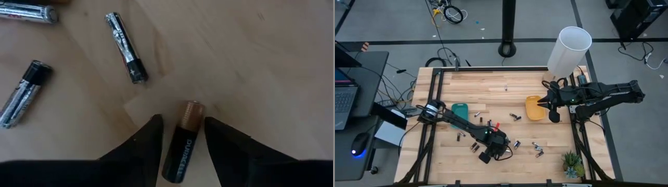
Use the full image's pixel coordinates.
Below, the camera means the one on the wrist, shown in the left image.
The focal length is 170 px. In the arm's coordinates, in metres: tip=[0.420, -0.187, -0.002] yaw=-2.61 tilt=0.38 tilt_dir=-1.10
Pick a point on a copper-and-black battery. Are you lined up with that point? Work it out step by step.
Copper-and-black battery: pixel (183, 148)
Spot straight below the gripper: (183, 124)
Offset right in the picture ~ -0.002 m
Offset up in the picture ~ -0.011 m
Picture right, in the arm's axes = (cos(yaw), sin(yaw)) = (cos(-2.61), sin(-2.61)) = (-0.862, -0.507)
Picture up, in the arm's axes = (-sin(yaw), cos(yaw)) = (0.507, -0.862)
Move = offset right * picture right + offset up * picture up = -0.002 * (-0.862, -0.507) + (-0.011) * (0.507, -0.862) = (-0.004, 0.010) m
Goal = tip + move = (0.420, -0.187) + (-0.004, 0.010) = (0.416, -0.177) m
Distance to move = sqrt((-0.004)**2 + 0.010**2) = 0.011 m
Lined up (within 0.02 m)? 0.011 < 0.02, so yes
